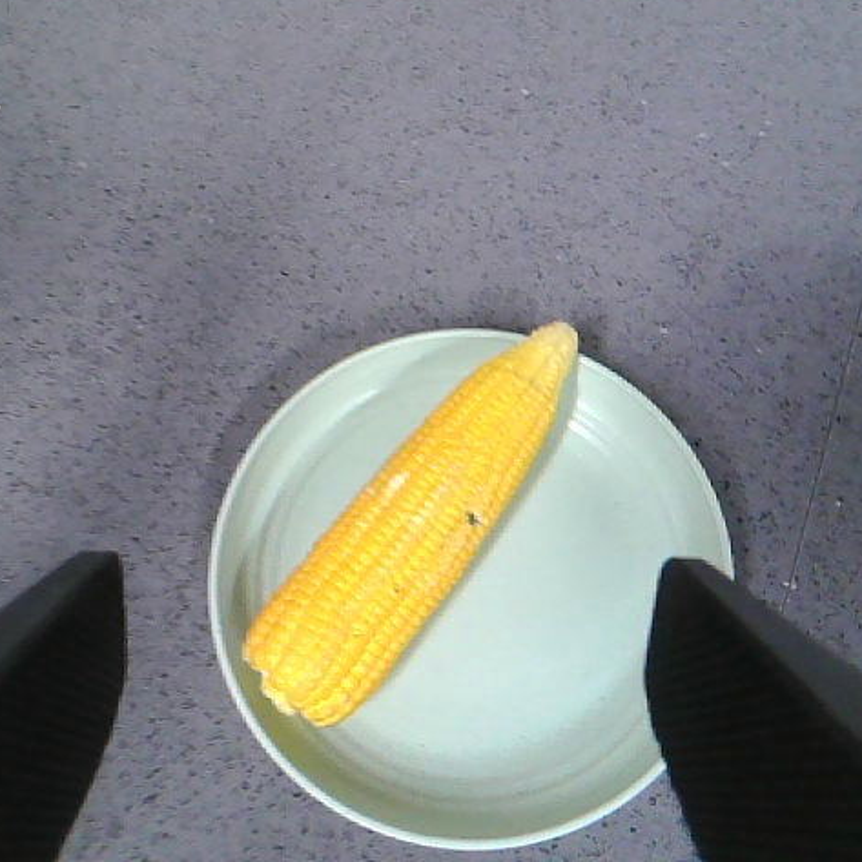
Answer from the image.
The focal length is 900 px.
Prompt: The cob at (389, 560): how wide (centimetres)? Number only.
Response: 4.7

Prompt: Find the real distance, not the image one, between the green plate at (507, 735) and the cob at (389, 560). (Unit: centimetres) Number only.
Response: 8.0

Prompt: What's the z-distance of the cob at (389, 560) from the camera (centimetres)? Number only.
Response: 31.9

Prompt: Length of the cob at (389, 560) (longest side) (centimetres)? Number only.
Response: 18.0

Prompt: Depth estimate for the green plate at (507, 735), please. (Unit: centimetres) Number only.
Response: 33.2

